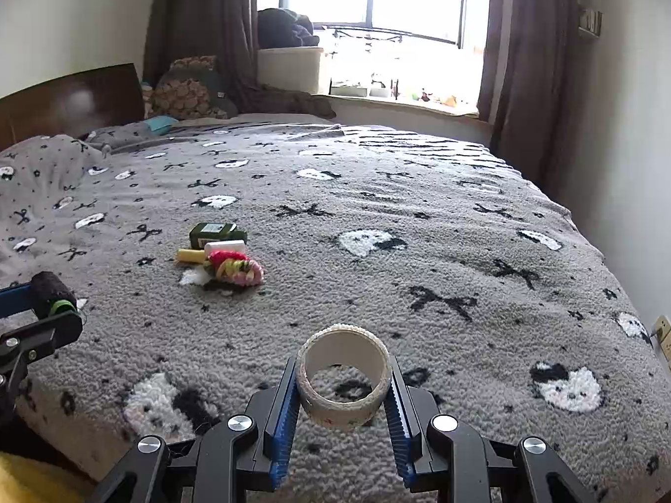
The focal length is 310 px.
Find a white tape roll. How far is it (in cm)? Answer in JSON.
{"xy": [340, 343], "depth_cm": 11.3}
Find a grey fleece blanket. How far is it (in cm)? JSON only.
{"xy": [418, 240], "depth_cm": 44.7}
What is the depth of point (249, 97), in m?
1.47
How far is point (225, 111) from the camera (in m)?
1.45
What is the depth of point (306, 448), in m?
0.20
